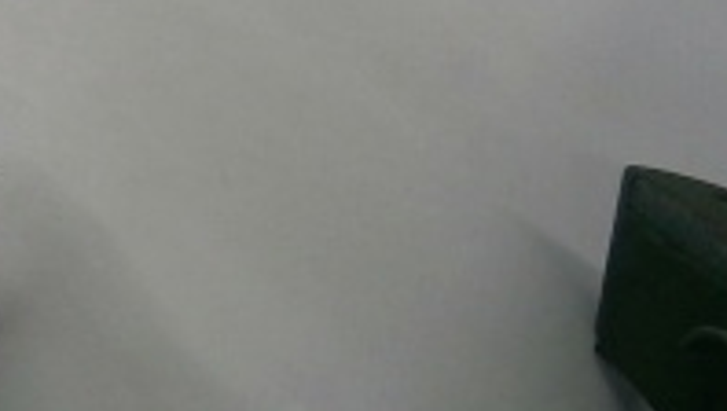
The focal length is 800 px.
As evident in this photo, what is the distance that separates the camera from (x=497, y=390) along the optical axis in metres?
0.106

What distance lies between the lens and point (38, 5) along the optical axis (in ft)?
0.391

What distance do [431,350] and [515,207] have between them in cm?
2.4

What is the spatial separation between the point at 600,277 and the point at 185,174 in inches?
2.28

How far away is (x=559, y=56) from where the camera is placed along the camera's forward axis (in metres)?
0.129

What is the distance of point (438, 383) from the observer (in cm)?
10.5

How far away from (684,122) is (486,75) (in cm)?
2.9

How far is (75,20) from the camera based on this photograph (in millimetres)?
119

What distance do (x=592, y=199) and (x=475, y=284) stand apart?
22mm

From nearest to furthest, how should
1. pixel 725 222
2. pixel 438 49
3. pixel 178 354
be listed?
1. pixel 725 222
2. pixel 178 354
3. pixel 438 49

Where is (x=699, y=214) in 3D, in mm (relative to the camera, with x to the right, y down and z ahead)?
(31, 1, 81)

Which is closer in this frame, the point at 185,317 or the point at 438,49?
the point at 185,317

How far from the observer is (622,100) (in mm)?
127

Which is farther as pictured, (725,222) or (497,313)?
(497,313)

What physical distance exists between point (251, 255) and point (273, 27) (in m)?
0.038

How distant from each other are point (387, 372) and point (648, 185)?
0.039 m

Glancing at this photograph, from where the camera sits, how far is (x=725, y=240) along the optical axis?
3.06 inches

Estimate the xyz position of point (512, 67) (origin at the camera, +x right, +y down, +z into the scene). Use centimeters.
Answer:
(2.2, -2.1, 12.7)

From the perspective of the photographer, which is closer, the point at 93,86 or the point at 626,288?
the point at 626,288

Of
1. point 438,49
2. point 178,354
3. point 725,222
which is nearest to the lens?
point 725,222

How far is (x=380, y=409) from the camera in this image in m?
0.102

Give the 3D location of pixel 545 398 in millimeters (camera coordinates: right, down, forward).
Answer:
(22, 24, 106)

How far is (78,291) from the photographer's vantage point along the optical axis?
102 millimetres
